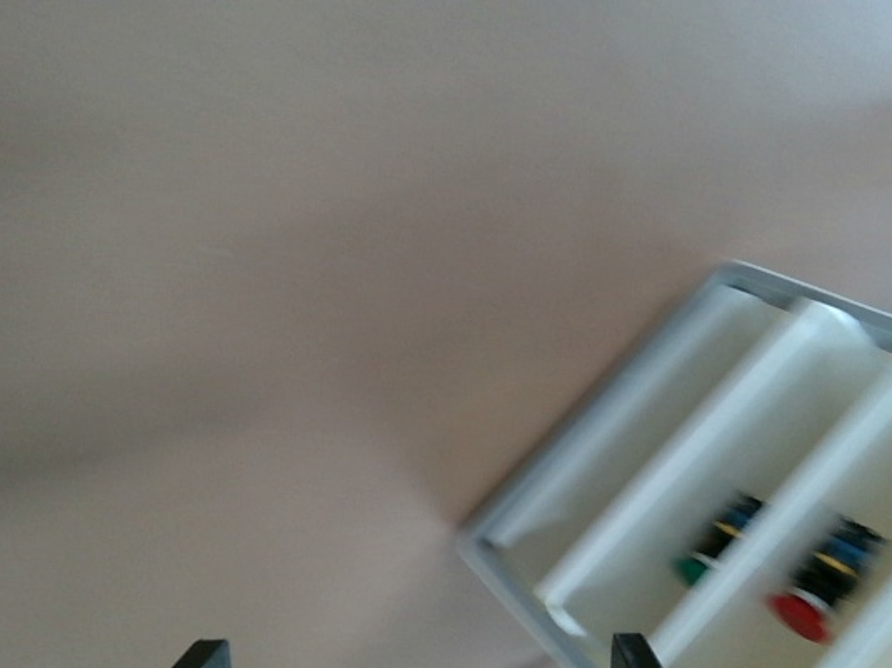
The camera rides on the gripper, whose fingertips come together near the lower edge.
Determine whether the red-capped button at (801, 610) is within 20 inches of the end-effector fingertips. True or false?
true
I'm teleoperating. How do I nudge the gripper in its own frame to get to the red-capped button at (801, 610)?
right: 8.7 inches, down: 3.4 inches, forward: 9.1 inches
